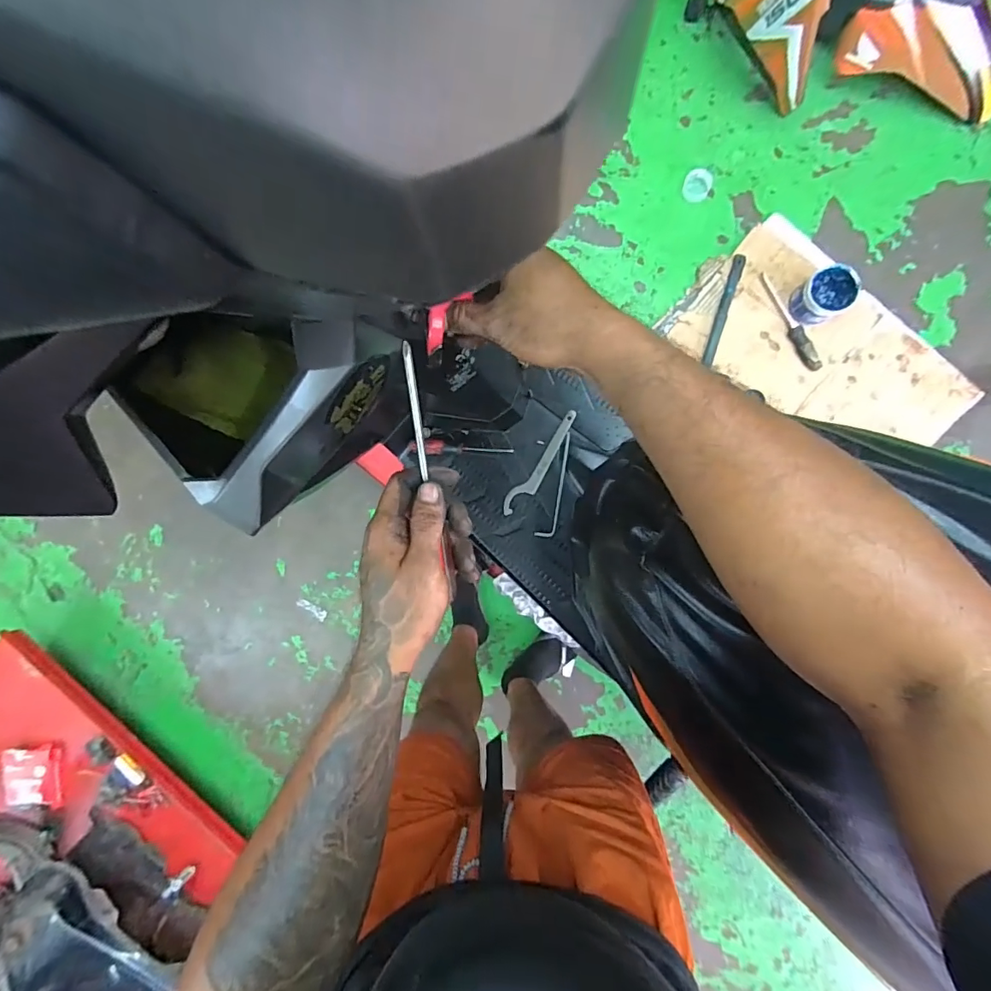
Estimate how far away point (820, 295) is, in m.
1.002
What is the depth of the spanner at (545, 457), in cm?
72.8
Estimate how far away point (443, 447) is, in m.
0.741
